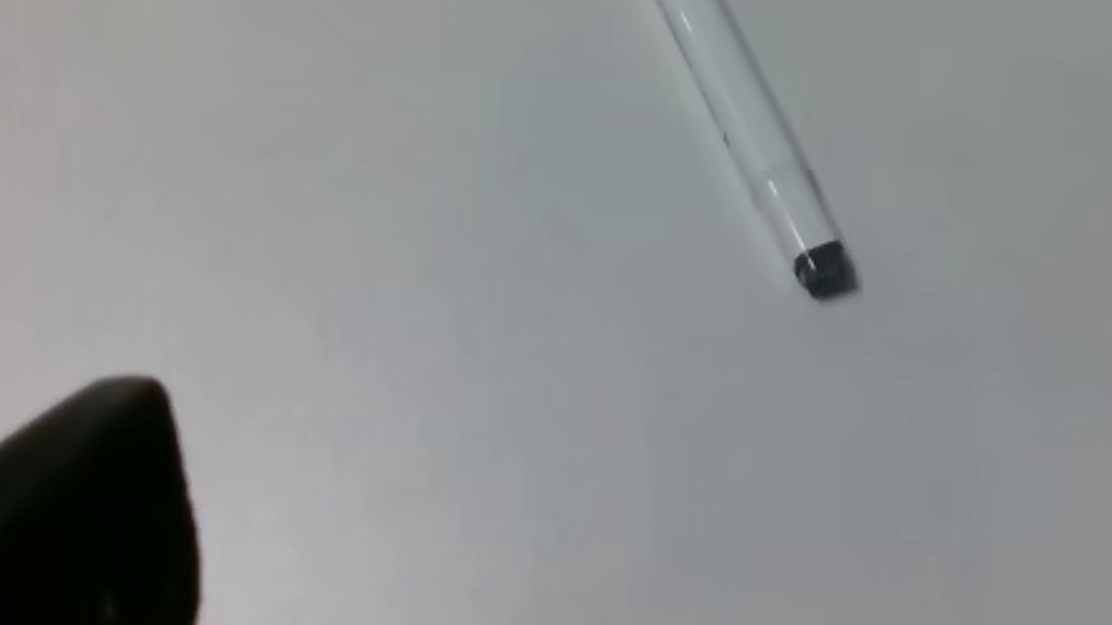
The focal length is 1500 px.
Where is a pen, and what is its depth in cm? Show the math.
Location: (769, 163)
Edge pixels: (694, 78), (747, 52)
Apparent span = √((747 - 694)² + (78 - 52)²) = 59 px
Real span ≈ 1.7 cm
Distance = focal length × real span / apparent span = 1500 × 1.7 / 59 = 43.2 cm
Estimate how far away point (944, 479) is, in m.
0.354
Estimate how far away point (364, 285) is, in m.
0.380
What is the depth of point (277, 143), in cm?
40.2
